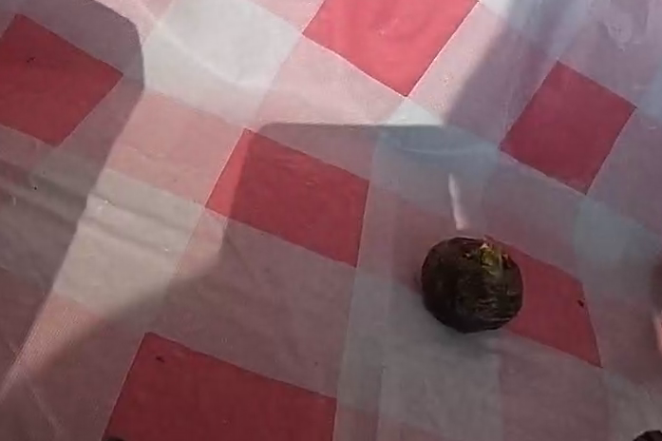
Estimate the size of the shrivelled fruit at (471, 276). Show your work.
Physical size ≈ 3.4 cm
Edges: (471, 238), (471, 332)
Size in pixels = 332 - 238 = 94 px
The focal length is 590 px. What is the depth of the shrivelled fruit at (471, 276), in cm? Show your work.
Distance = focal length × physical size / size in pixels = 590 × 3.4 / 94 = 21.3 cm
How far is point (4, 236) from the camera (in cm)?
14.6
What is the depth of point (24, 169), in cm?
16.4
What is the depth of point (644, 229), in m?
0.31
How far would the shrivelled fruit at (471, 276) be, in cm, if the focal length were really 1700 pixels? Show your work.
Distance = focal length × physical size / size in pixels = 1700 × 3.4 / 94 = 61.5 cm
